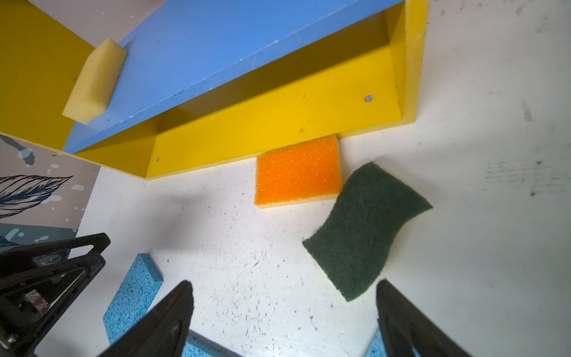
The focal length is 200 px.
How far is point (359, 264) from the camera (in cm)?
18.4
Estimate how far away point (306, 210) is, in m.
0.250
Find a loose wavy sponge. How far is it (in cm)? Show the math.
Position in the image: (365, 229)
Opposite edges: (326, 274), (400, 180)
Size in pixels = sqrt((400 - 326)^2 + (274 - 180)^2) = 120 px
Actual size ≈ 11.0 cm
Depth = focal length * actual size / size in pixels = 200 * 11.0 / 120 = 18.3 cm
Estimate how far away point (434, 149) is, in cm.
20.3
